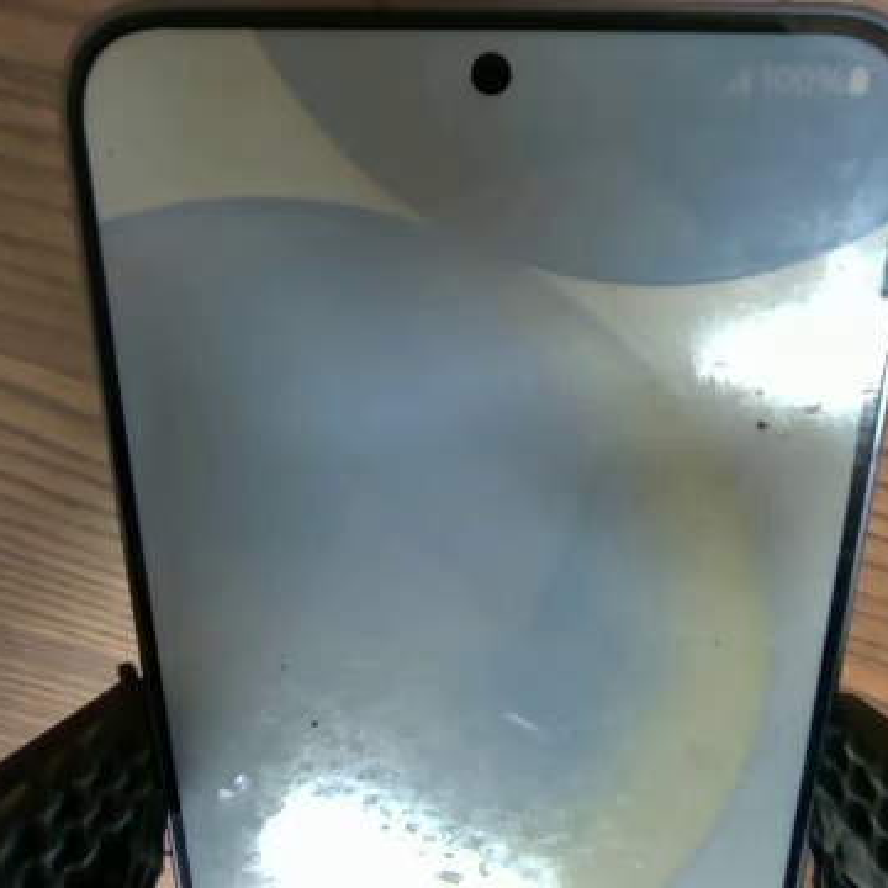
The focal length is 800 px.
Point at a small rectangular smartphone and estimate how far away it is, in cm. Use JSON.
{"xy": [501, 245], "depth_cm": 7.1}
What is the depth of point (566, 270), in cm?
7.2
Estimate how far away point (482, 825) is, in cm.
9.2
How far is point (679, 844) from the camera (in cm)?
9.2
